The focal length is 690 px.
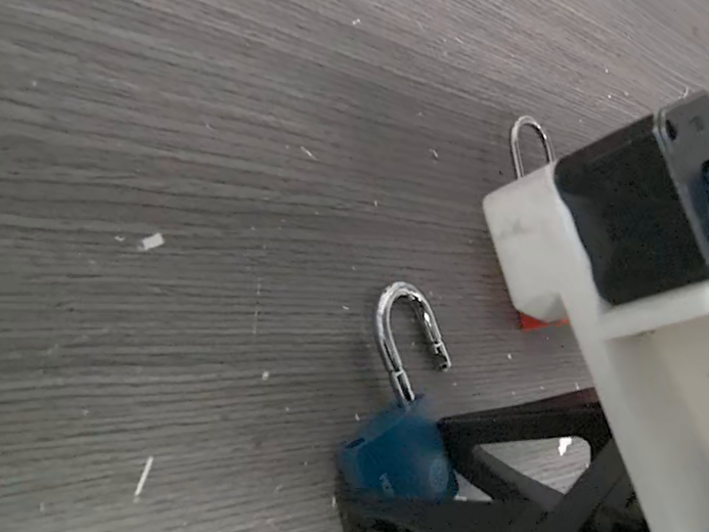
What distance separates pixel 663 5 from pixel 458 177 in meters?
0.27

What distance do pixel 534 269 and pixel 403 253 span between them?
0.11 metres

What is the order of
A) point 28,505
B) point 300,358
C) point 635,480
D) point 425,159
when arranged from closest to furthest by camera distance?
point 635,480 < point 28,505 < point 300,358 < point 425,159

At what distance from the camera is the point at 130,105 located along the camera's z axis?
19.9 cm

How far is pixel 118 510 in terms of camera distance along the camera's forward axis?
0.577 feet

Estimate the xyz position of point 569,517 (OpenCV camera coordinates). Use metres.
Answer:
(0.049, 0.053, 0.148)

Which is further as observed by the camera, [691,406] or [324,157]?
[324,157]

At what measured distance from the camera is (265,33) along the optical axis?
23.3 cm

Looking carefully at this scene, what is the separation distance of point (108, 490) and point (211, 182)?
84 mm

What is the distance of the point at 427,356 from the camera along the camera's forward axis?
251mm

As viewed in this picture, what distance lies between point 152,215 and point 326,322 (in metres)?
0.06

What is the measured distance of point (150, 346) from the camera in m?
0.19

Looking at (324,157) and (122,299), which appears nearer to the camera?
(122,299)

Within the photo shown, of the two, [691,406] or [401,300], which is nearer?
[691,406]

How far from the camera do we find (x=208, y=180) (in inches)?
8.25

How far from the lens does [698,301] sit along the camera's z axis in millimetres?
118

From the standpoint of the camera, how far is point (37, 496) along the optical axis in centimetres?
16.6

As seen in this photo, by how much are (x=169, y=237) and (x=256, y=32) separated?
0.240ft

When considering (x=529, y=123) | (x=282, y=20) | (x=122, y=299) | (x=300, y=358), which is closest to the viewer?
(x=122, y=299)

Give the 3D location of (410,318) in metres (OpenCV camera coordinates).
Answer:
(0.022, 0.018, 0.249)

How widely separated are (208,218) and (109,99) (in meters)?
0.04

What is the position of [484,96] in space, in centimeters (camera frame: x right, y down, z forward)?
(5.9, -6.9, 30.1)

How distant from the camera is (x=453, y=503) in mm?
174
